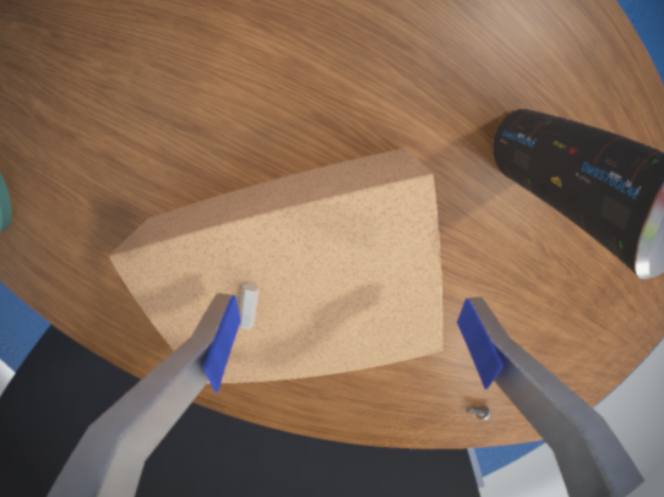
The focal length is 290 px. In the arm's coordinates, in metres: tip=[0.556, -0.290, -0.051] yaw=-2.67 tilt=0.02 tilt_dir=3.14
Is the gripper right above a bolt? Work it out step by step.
Bolt: pixel (480, 411)
Where the gripper would land: (347, 256)
Offset right in the image ≈ 0.217 m
Offset up in the image ≈ -0.307 m
Image right, in the arm's axes = (cos(yaw), sin(yaw)) = (cos(-2.67), sin(-2.67)) = (-0.891, -0.454)
Image up, in the arm's axes = (-sin(yaw), cos(yaw)) = (0.454, -0.891)
Move = offset right × image right + offset up × image up = 0.217 × (-0.891, -0.454) + (-0.307) × (0.454, -0.891) = (-0.333, 0.175) m
Goal = tip + move = (0.556, -0.290) + (-0.333, 0.175) = (0.223, -0.115) m
Distance to move = √((-0.333)² + 0.175²) = 0.376 m
Lined up (within 0.02 m)? 0.376 ≥ 0.02, so no
